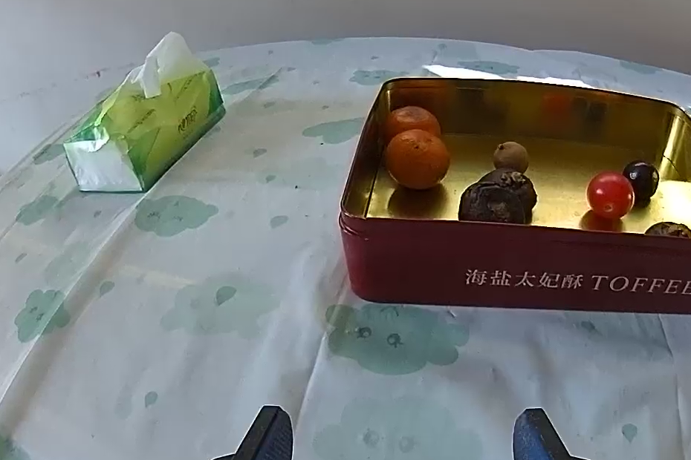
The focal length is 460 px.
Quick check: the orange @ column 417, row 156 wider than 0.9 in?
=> yes
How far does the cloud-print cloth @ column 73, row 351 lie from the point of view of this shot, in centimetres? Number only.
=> 21.6
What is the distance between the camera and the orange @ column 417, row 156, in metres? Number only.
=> 0.275
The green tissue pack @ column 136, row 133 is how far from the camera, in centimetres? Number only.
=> 30.0
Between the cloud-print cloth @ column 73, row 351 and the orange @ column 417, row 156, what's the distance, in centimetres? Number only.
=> 24.1
